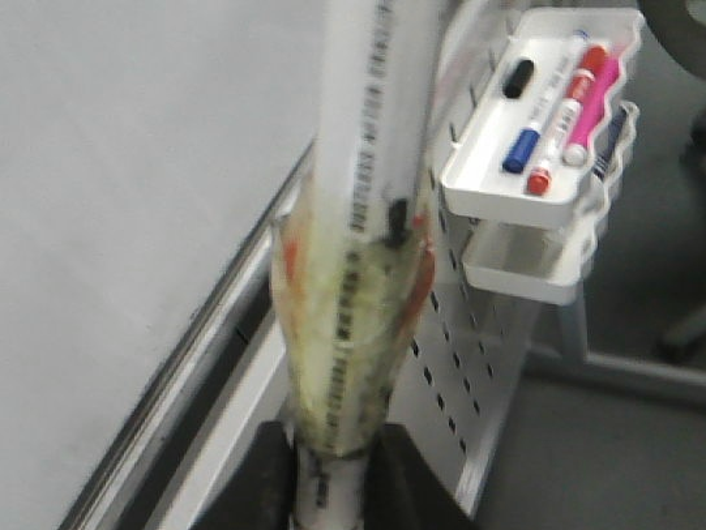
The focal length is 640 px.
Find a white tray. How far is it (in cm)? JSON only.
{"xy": [482, 189], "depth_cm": 41.0}
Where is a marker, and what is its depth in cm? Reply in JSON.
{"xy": [520, 153], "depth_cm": 43.3}
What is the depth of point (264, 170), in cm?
25.5
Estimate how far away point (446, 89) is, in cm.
39.1
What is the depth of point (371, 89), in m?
0.07
